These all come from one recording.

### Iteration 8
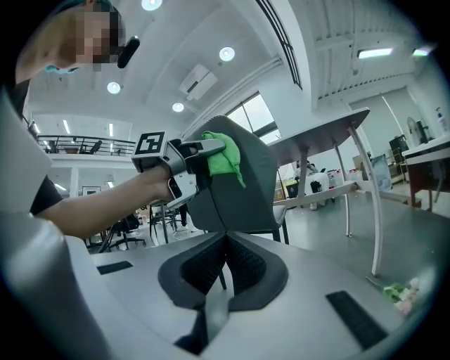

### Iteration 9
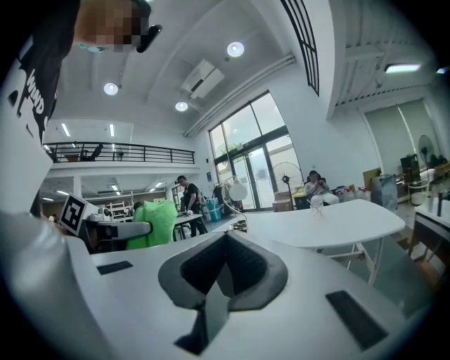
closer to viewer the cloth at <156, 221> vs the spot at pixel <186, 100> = The cloth at <156, 221>.
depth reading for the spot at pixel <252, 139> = 403.4 cm.
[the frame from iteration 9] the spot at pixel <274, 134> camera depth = 340.2 cm.
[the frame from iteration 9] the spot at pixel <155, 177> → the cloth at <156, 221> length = 578.0 cm.
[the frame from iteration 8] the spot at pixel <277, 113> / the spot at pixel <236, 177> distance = 406.2 cm.
